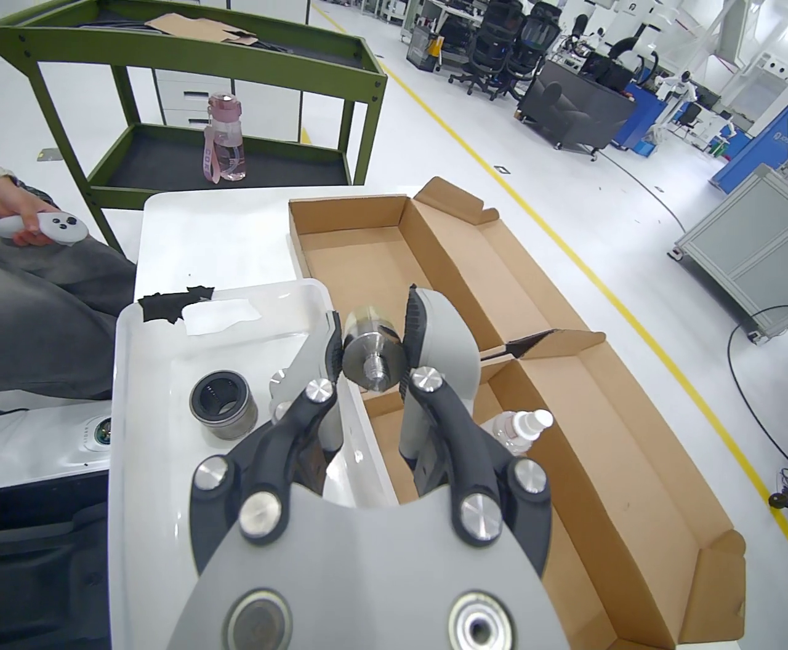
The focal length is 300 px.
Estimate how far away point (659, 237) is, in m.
2.397
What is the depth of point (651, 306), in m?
1.730
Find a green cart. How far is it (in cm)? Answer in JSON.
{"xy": [201, 51], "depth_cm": 49.3}
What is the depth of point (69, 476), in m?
0.425
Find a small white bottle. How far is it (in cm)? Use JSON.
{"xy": [516, 429], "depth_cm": 26.2}
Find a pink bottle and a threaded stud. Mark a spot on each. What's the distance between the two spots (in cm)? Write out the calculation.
Pink bottle: pixel (223, 138), depth ~ 75.4 cm
Threaded stud: pixel (369, 351), depth ~ 11.1 cm
Difference in the image plane ~ 62.6 cm
Depth difference = 75.4 - 11.1 = 64.3 cm
Distance = sqrt(difference in the image plane**2 + depth difference**2) = sqrt(62.6**2 + 64.3**2) = 89.7 cm
